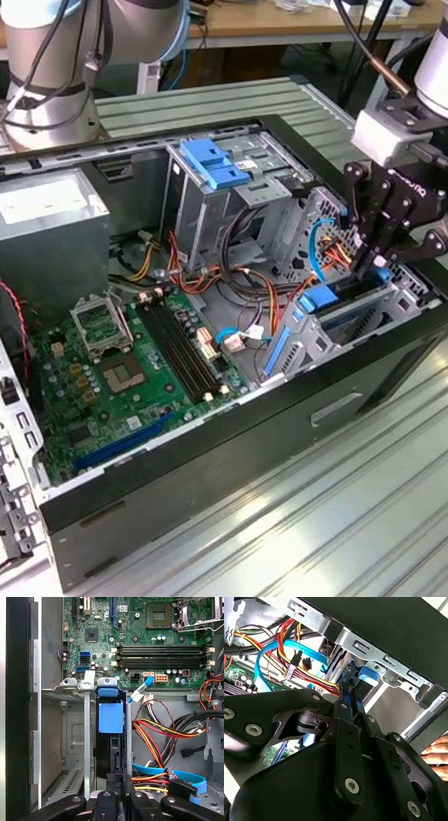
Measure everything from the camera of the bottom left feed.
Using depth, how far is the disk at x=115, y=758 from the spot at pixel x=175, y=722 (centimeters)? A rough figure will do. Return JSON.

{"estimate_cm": 14}

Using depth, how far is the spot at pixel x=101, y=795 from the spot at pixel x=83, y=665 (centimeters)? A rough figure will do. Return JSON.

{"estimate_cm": 24}

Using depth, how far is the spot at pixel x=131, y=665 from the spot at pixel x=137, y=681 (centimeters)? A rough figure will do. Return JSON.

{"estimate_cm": 3}

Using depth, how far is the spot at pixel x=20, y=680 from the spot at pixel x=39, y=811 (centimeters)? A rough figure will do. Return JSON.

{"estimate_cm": 10}

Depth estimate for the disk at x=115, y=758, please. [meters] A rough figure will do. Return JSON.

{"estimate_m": 0.17}

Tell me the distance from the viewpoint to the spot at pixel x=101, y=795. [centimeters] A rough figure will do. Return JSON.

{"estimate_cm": 11}

